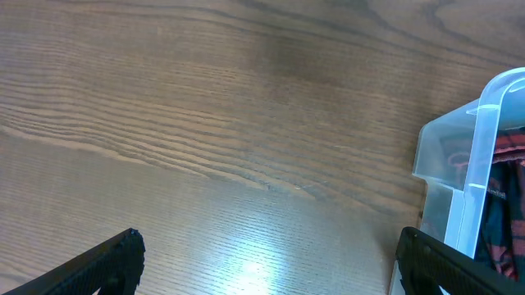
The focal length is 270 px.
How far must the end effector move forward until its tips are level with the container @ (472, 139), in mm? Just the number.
106
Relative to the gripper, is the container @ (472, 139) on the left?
No
